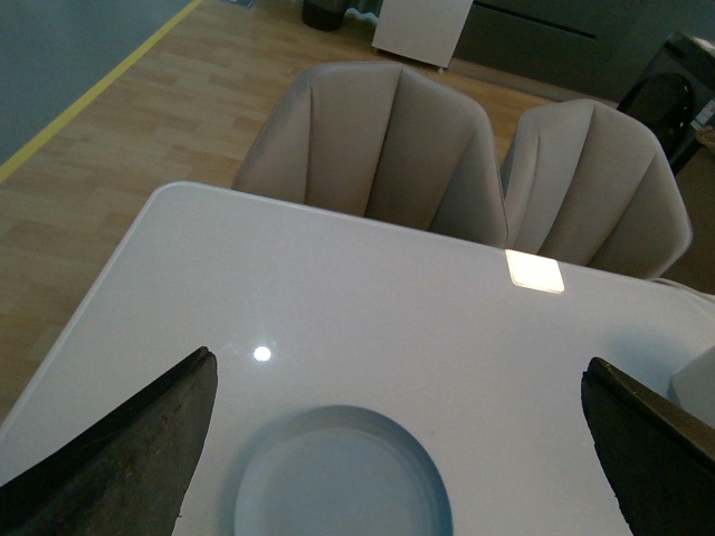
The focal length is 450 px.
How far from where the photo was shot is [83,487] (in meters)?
0.061

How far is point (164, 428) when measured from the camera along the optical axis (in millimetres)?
77

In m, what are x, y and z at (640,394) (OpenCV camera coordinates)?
(0.054, 0.023, 0.084)

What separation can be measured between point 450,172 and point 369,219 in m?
0.173

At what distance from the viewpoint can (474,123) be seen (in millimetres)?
744

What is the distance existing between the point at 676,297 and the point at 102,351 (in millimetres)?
947

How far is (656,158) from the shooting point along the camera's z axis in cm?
84.7

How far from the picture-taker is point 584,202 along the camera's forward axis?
849mm

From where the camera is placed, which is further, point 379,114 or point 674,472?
point 379,114

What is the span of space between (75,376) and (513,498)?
470 millimetres

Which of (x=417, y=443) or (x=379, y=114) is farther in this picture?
(x=379, y=114)

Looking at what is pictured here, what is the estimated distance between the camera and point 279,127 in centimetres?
73.7

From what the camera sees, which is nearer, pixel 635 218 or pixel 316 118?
pixel 316 118

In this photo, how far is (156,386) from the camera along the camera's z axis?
0.272 ft

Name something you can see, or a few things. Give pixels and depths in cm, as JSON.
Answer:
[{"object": "plate", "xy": [341, 475], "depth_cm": 43.3}]

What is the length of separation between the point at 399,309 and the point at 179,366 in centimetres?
55.8

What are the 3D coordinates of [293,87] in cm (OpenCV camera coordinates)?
(-10.5, -31.0, 73.8)

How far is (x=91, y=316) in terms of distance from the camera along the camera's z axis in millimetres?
513
